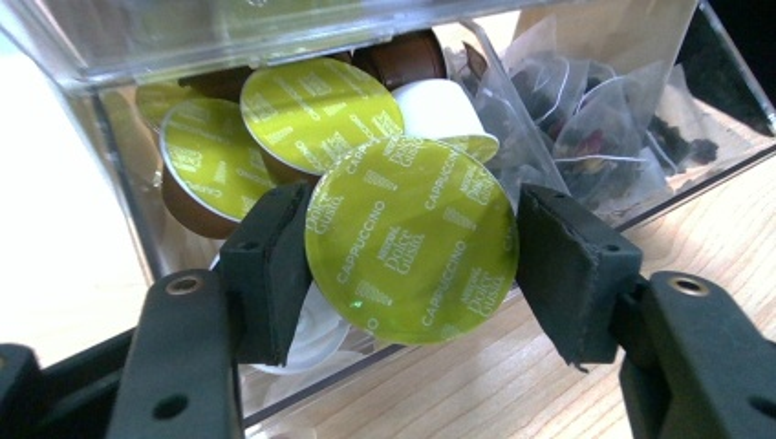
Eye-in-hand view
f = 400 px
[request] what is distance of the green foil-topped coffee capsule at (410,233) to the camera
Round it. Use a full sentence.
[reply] The z-distance from the camera to the green foil-topped coffee capsule at (410,233) is 9cm.
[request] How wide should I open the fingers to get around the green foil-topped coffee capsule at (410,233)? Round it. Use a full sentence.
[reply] The physical width of the green foil-topped coffee capsule at (410,233) comes out to 5cm.
